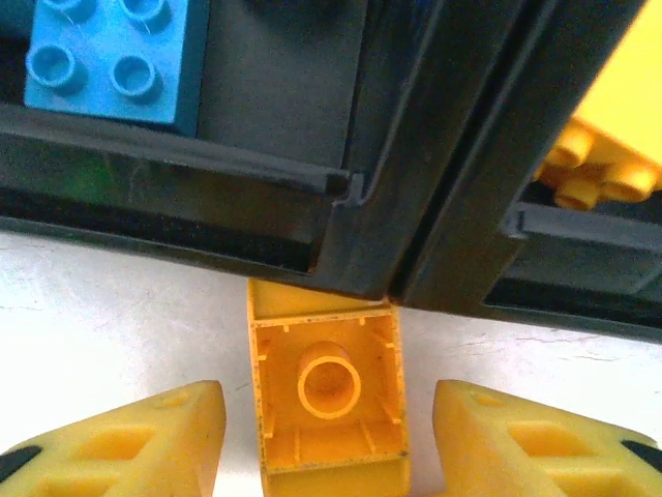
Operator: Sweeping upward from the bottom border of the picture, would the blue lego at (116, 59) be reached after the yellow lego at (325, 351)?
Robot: yes
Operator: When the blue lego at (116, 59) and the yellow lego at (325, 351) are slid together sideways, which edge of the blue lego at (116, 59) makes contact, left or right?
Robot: right
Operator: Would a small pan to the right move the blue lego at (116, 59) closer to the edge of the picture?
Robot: yes
